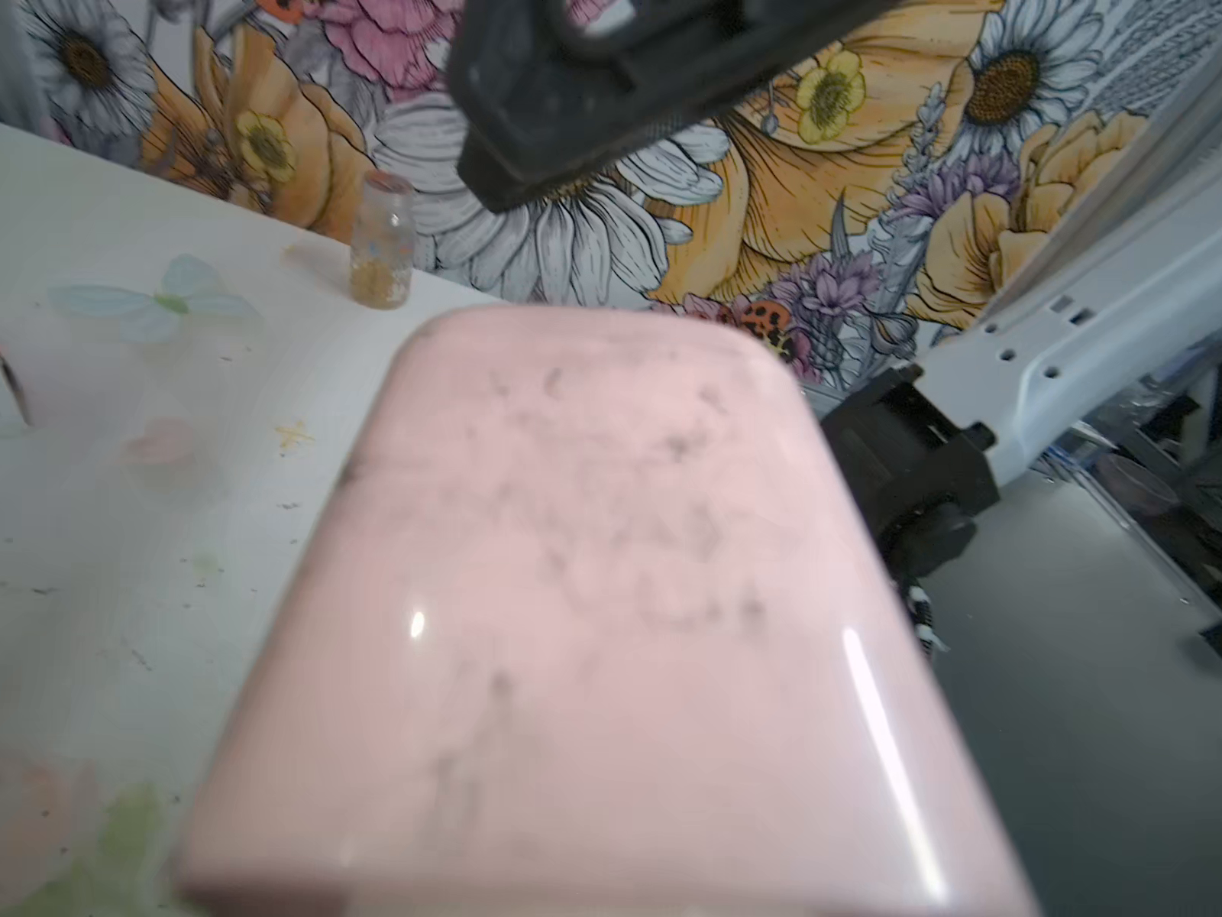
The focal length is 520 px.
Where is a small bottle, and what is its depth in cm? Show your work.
Location: (383, 240)
Endpoints: (351, 237), (414, 243)
Size in the image = sqrt((414 - 351)^2 + (243 - 237)^2) = 63 px
Real size ≈ 4.9 cm
Depth = focal length * real size / size in the image = 520 * 4.9 / 63 = 40.4 cm
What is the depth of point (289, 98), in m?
0.497
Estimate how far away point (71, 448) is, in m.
0.278
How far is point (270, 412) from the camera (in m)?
0.339
